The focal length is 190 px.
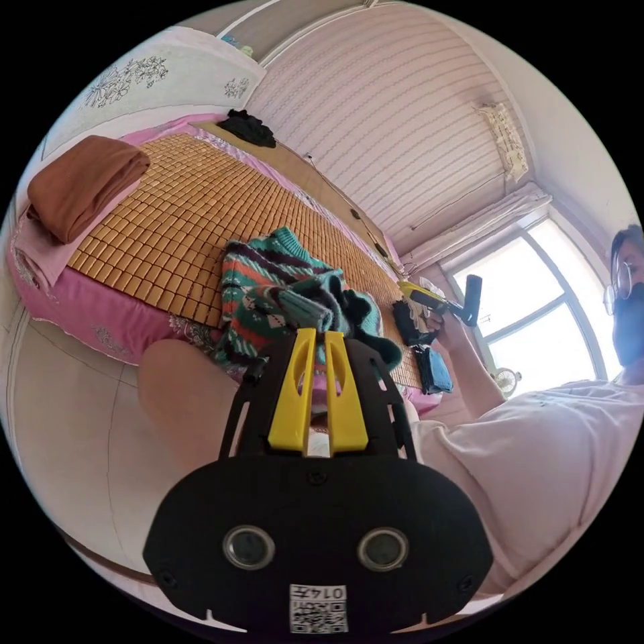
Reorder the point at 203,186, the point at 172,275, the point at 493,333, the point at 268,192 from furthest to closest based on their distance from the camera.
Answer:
the point at 493,333, the point at 268,192, the point at 203,186, the point at 172,275

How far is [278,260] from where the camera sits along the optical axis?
1.632 feet

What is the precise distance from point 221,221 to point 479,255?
308.4 centimetres

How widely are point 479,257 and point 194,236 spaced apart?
313.8 cm

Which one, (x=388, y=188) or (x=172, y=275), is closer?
(x=172, y=275)

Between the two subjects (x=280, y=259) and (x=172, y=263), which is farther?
(x=280, y=259)

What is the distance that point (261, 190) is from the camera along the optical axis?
2.285ft

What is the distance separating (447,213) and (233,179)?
9.145ft

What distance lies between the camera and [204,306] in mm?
340

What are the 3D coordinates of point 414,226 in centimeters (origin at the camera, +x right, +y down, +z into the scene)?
(128.4, -148.9, 234.0)

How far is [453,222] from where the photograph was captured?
217.5cm

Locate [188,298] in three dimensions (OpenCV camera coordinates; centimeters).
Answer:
(-28.1, -6.3, 32.1)

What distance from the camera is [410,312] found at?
106.7cm

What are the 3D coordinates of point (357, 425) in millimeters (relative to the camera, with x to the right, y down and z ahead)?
(12, 37, 67)

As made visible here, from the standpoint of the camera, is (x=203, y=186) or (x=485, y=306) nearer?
(x=203, y=186)

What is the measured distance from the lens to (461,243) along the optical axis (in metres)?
2.084

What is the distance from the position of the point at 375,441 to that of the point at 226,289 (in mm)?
403

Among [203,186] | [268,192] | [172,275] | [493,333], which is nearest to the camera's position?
[172,275]

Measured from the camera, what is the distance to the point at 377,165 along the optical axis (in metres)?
1.688

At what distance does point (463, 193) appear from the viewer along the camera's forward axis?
70.94 inches

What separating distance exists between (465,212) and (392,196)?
3.920ft

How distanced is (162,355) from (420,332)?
111.1 cm

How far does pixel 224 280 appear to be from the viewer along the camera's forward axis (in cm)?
37.4
